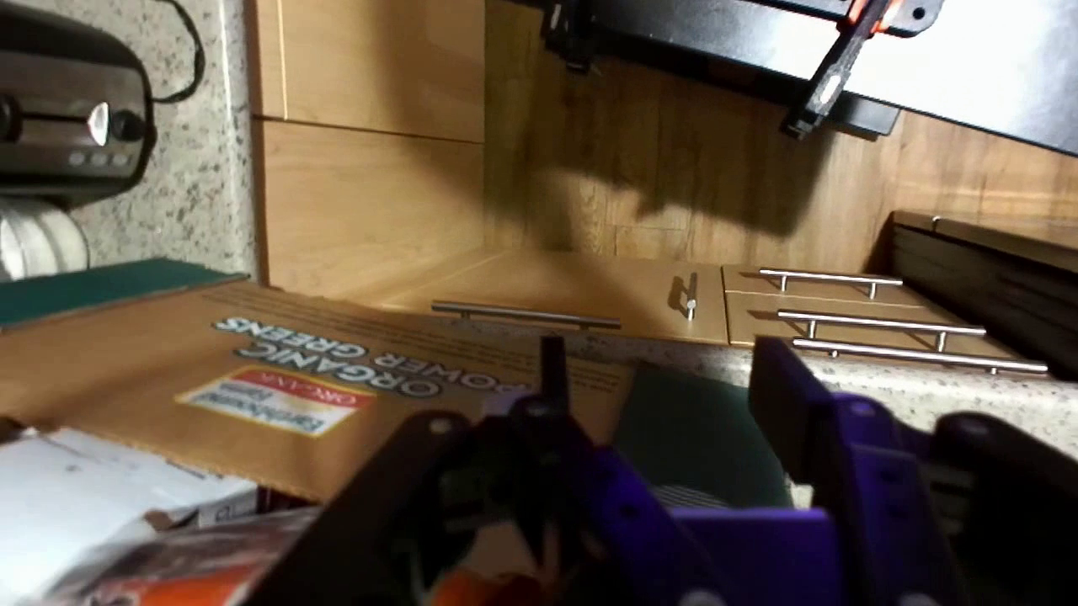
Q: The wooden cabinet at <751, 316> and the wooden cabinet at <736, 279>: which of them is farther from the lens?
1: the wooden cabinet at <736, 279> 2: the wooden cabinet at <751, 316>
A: 1
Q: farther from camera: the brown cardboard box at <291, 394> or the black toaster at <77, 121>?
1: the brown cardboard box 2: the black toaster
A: 2
